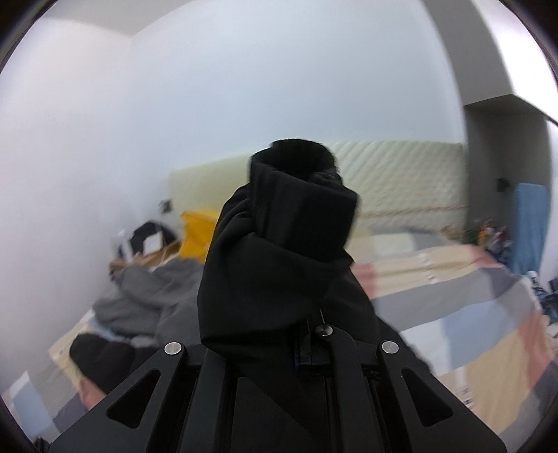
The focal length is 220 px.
front-most of the surface at [429, 182], the surface at [149, 250]: the surface at [429, 182]
farther object (the surface at [162, 248] | the surface at [371, 186]): the surface at [162, 248]
measured depth of the surface at [165, 259]: 1.193 meters
depth reading for the surface at [302, 413]: 0.061 meters
the surface at [226, 90] z-depth: 1.035 meters
range the surface at [371, 186] to the surface at [165, 259]: 1.229 meters
Euclidean the surface at [162, 248]–the surface at [429, 182]: 1.585 meters
